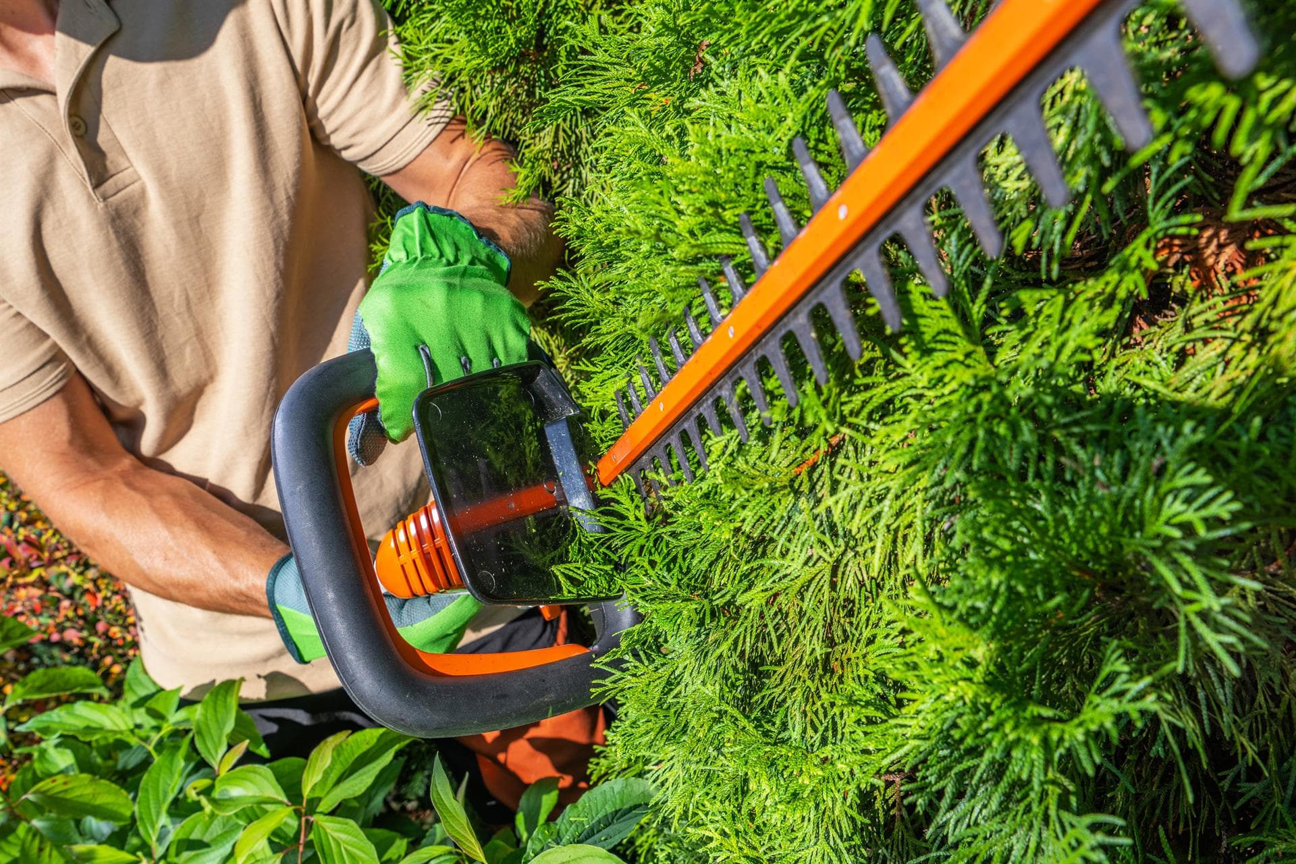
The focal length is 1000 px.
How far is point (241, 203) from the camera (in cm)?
92.2
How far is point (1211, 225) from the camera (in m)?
0.403
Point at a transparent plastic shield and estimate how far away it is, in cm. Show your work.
Position in the image: (511, 483)
Opposite edges: (480, 374), (545, 603)
Apparent size = sqrt((545 - 480)**2 + (603 - 374)**2) = 238 px
Physical size ~ 13.6 cm
Depth = focal length * physical size / apparent size = 1000 * 13.6 / 238 = 57.1 cm
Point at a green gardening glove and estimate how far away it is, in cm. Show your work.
Position in the image: (433, 319)
Opposite edges: (368, 464), (472, 225)
Apparent size = sqrt((472 - 368)**2 + (464 - 225)**2) = 261 px
Physical size ~ 16.9 cm
Depth = focal length * physical size / apparent size = 1000 * 16.9 / 261 = 64.8 cm
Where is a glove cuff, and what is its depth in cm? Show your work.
Position in the image: (443, 241)
Opposite edges: (391, 227), (512, 262)
Apparent size = sqrt((512 - 391)**2 + (262 - 227)**2) = 126 px
Physical size ~ 8.6 cm
Depth = focal length * physical size / apparent size = 1000 * 8.6 / 126 = 68.3 cm
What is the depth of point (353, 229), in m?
1.031
